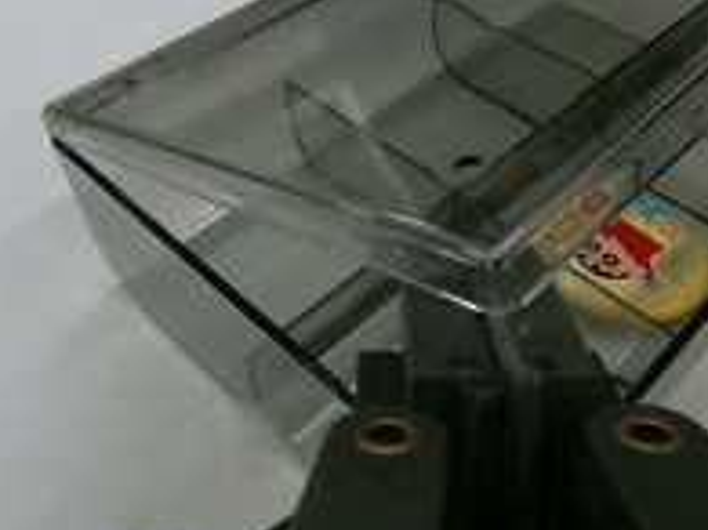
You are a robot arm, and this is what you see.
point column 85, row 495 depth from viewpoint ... 16.4cm
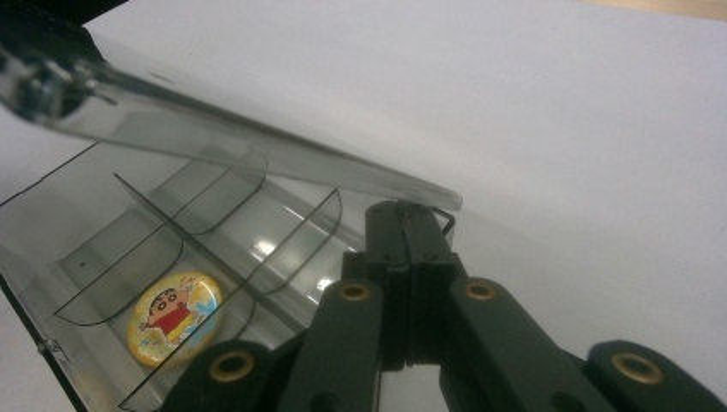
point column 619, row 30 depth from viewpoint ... 27.5cm
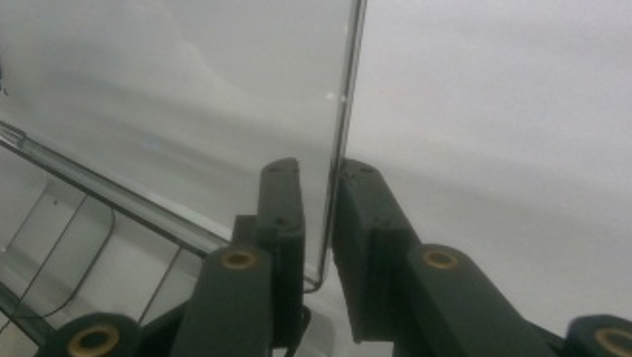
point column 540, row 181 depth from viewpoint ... 15.9cm
